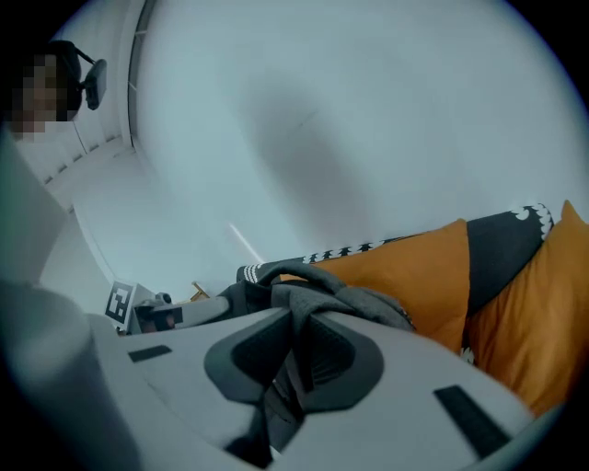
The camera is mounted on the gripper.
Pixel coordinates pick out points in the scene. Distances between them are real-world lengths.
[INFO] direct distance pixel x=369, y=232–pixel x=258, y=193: 41.1 cm.
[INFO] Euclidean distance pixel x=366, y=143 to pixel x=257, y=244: 65.9 cm.
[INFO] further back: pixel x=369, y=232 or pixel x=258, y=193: Pixel x=258, y=193.
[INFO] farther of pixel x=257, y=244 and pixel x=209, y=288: Pixel x=209, y=288.
